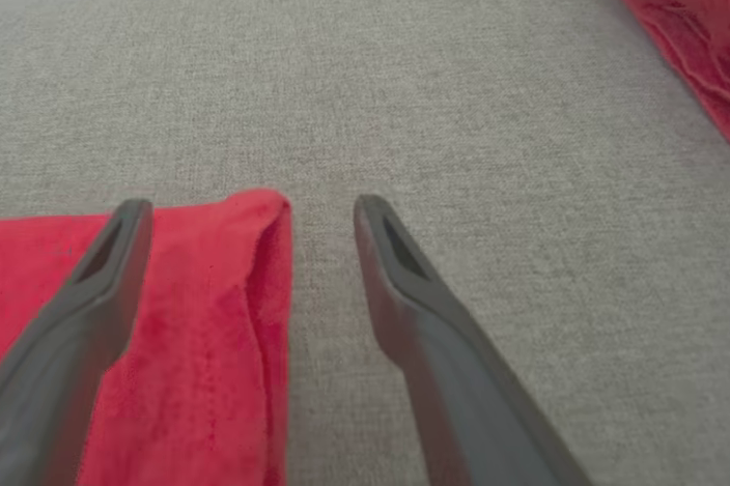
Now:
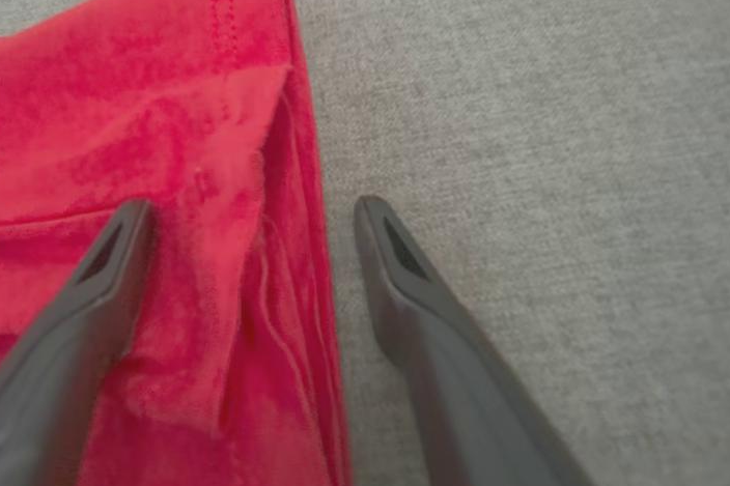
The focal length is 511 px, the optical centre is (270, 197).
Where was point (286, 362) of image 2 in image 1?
moved
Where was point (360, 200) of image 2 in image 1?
moved
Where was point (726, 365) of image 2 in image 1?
out of view
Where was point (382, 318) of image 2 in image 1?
on the gripper
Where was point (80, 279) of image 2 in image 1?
on the gripper
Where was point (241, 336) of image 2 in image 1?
moved
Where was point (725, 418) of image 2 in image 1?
out of view
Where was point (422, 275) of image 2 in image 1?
on the gripper
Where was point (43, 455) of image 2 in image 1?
on the gripper
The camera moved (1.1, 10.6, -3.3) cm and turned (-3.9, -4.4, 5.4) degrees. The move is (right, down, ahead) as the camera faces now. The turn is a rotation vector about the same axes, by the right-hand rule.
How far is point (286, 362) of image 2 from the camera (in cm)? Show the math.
In image 1: it moved, so can't triangulate
Estimated depth: about 8.9 cm
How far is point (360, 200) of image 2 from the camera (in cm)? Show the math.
In image 1: it moved, so can't triangulate
Estimated depth: about 10.2 cm
